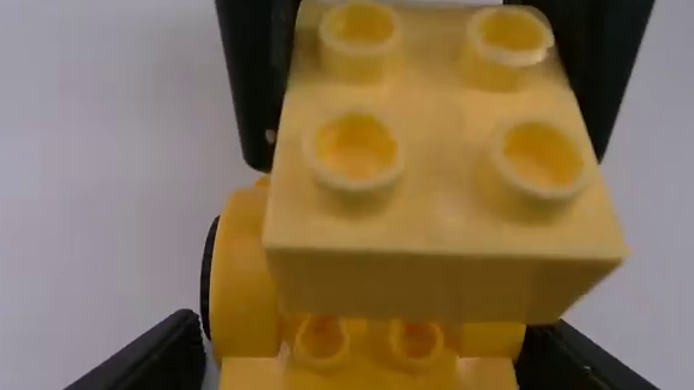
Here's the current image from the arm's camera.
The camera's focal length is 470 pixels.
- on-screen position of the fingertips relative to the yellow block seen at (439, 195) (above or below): Below.
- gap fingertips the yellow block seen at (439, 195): 59 mm.
